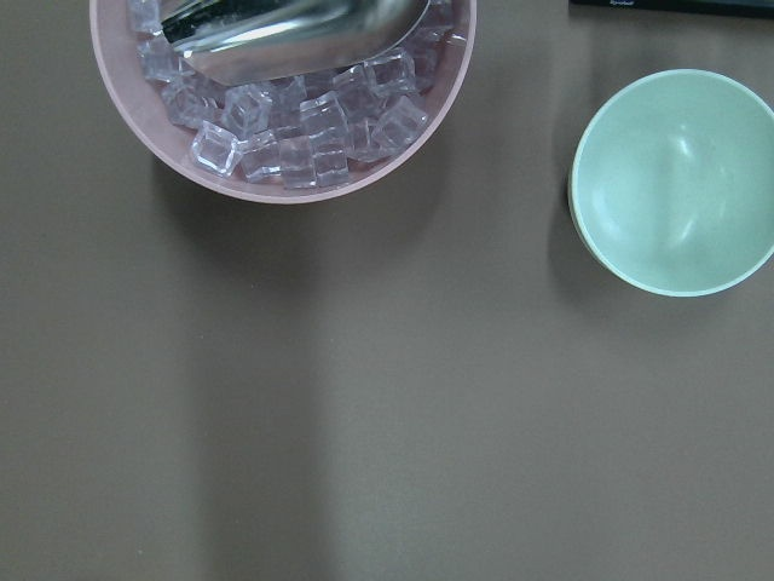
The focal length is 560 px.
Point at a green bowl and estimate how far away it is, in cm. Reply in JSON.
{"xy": [670, 183], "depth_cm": 38.5}
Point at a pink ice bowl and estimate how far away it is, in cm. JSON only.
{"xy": [284, 183], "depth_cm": 34.0}
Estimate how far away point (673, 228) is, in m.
0.39
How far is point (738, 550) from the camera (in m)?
0.40
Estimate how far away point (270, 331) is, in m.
0.39
